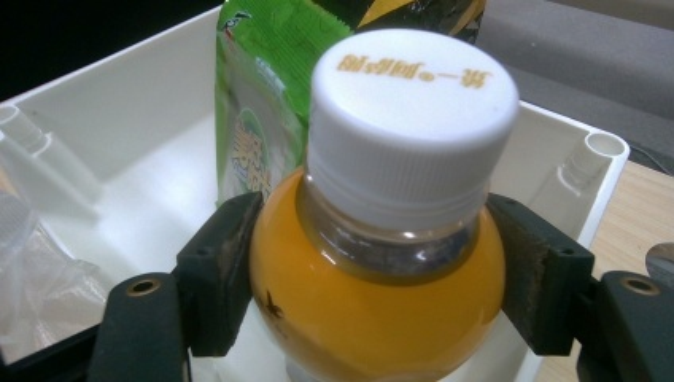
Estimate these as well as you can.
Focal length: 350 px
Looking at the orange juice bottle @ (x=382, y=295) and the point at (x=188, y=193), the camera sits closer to the orange juice bottle @ (x=382, y=295).
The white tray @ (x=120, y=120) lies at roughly 25.1 centimeters from the camera.
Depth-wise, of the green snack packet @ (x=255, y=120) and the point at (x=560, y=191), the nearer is the green snack packet @ (x=255, y=120).
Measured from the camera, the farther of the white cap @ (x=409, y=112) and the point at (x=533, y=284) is the point at (x=533, y=284).
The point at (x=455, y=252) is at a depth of 6.5 centimeters.
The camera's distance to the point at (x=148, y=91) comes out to 25.8 centimeters.
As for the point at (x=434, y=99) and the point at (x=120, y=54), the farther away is the point at (x=120, y=54).
